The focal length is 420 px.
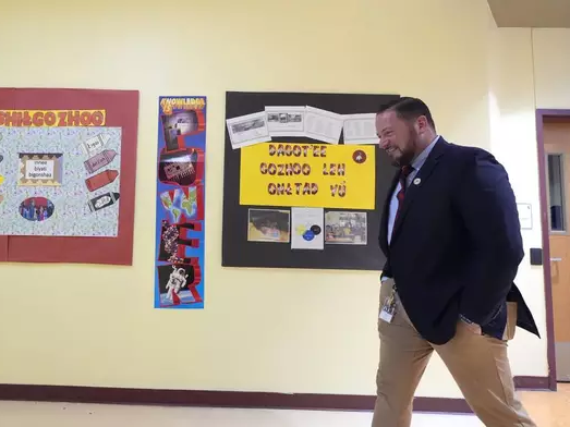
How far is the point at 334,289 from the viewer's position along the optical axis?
256 cm

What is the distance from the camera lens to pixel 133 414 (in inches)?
91.7

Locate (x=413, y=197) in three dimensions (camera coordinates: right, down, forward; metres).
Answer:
(0.44, -0.05, 1.45)

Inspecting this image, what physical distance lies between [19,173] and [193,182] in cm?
111

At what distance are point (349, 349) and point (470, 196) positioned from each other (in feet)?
4.90

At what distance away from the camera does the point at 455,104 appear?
105 inches

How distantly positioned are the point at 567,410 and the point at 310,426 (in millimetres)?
1649

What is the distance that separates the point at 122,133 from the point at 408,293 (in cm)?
200

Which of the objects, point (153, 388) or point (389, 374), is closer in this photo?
point (389, 374)

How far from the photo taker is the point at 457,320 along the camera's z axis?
53.4 inches

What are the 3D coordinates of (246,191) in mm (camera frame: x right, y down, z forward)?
(-236, -137, 2559)

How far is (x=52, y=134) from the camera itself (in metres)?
2.57

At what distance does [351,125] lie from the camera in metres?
2.61

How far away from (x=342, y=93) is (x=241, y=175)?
83 centimetres

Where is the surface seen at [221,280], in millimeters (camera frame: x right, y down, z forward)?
(-388, 411, 2538)

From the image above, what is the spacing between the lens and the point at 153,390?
97.4 inches

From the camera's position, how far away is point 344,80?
2656mm

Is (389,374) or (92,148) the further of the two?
(92,148)

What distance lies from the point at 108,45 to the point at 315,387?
8.22 ft

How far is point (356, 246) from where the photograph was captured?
2564mm
